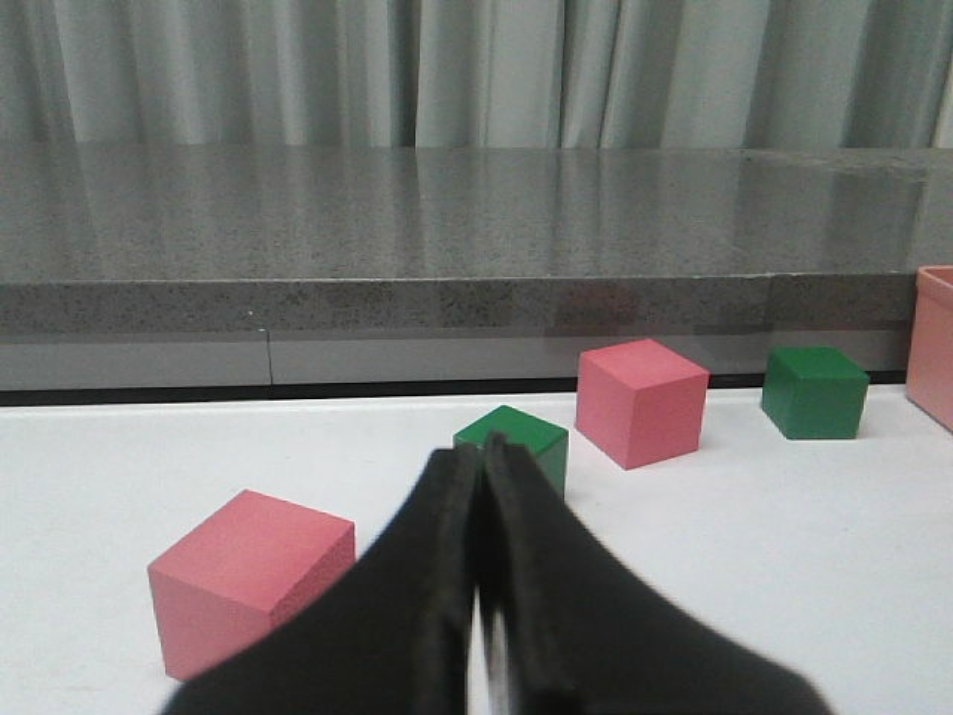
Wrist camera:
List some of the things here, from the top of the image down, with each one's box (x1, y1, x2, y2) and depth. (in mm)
1. red cube: [576, 340, 709, 469], 461 mm
2. green cube: [761, 347, 870, 439], 498 mm
3. green cube: [454, 405, 569, 495], 417 mm
4. red cube: [147, 490, 354, 679], 302 mm

